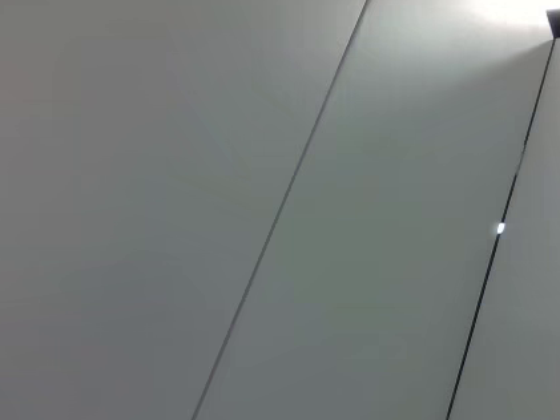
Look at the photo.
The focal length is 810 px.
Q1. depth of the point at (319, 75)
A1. Seen from the camera, the point at (319, 75) lies at a depth of 58.8 centimetres.

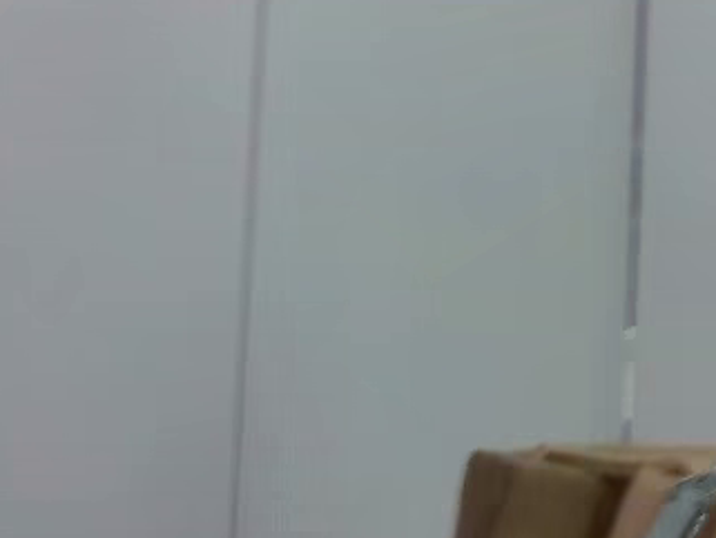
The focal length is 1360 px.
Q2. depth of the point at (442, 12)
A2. Seen from the camera, the point at (442, 12) lies at a depth of 73.8 centimetres.

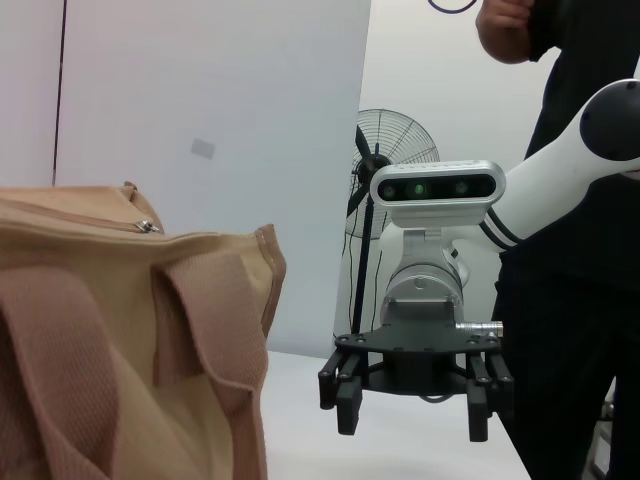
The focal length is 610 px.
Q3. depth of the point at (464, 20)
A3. Seen from the camera, the point at (464, 20) lies at a depth of 218.1 centimetres.

